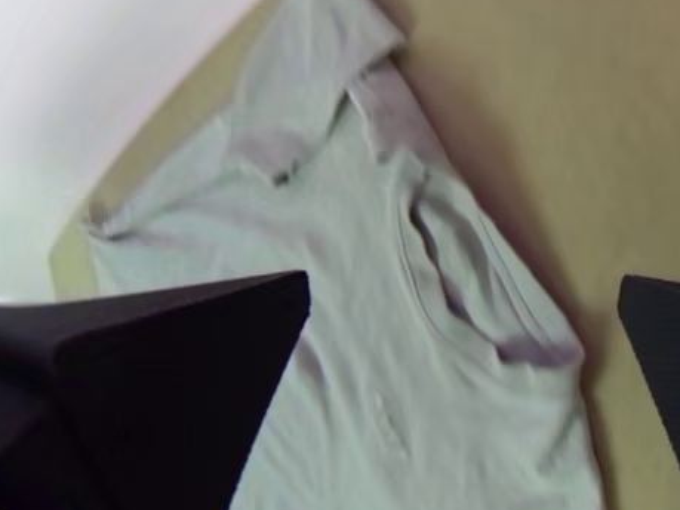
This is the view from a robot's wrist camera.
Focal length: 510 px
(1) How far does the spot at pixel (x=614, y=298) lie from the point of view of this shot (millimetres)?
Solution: Depth: 264 mm.
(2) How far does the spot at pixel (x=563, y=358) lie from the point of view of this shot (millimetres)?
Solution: Somewhere near 287 mm.
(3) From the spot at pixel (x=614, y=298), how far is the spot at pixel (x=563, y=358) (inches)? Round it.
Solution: About 2 in, straight-line.
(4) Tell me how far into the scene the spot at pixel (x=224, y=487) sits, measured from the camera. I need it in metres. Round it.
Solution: Roughly 0.08 m from the viewpoint.
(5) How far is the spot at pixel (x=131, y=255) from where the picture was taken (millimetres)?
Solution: I'd say 639 mm.
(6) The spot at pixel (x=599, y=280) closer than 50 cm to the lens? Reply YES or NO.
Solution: YES
